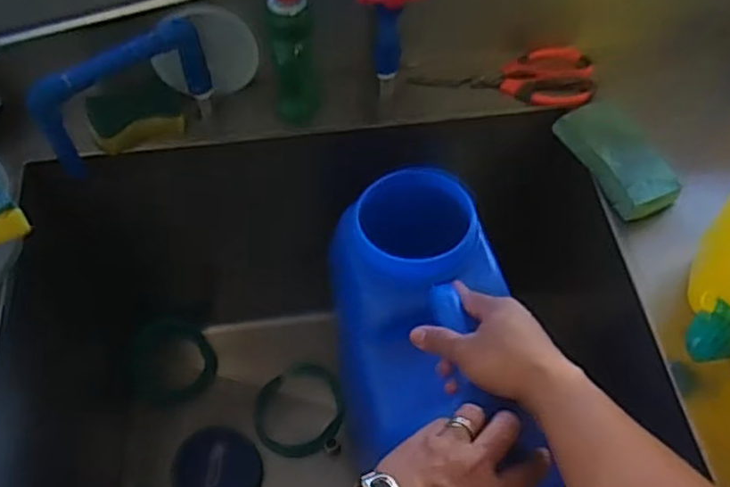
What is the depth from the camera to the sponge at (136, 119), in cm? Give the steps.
Opposite edges: (89, 125), (185, 99)
Real size across the line of sight: about 10.8 cm
Size in pixels = sqrt((185 - 89)^2 + (125 - 99)^2) = 99 px
Focal length: about 680 px
Depth = focal length * real size / size in pixels = 680 * 10.8 / 99 = 74.2 cm
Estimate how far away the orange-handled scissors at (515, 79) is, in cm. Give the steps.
Opposite edges: (409, 78), (594, 77)
Real size across the line of sight: about 21.2 cm
Size in pixels = sqrt((594 - 409)^2 + (78 - 77)^2) = 185 px
Depth = focal length * real size / size in pixels = 680 * 21.2 / 185 = 77.9 cm
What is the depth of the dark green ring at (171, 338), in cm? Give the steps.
Opposite edges: (172, 319), (172, 407)
Real size across the line of sight: about 13.3 cm
Size in pixels = 407 - 319 = 88 px
Depth = focal length * real size / size in pixels = 680 * 13.3 / 88 = 102.8 cm
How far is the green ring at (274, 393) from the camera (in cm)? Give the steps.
Opposite edges: (298, 363), (298, 459)
Real size across the line of sight: about 13.9 cm
Size in pixels = 459 - 363 = 96 px
Depth = focal length * real size / size in pixels = 680 * 13.9 / 96 = 98.5 cm
